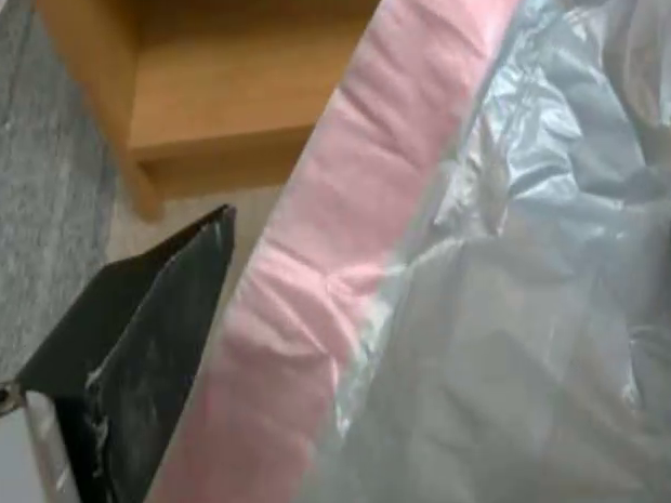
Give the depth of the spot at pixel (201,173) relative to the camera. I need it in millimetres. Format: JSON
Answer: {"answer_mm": 435}
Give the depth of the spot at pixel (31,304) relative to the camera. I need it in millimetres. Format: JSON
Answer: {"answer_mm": 435}
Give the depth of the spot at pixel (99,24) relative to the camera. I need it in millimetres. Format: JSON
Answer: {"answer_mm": 360}
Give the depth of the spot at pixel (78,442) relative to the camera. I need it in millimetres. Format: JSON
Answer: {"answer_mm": 82}
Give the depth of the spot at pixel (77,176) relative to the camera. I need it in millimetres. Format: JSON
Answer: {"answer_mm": 477}
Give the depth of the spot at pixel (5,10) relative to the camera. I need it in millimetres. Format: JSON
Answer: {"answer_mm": 560}
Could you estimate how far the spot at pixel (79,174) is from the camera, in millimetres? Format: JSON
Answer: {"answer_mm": 477}
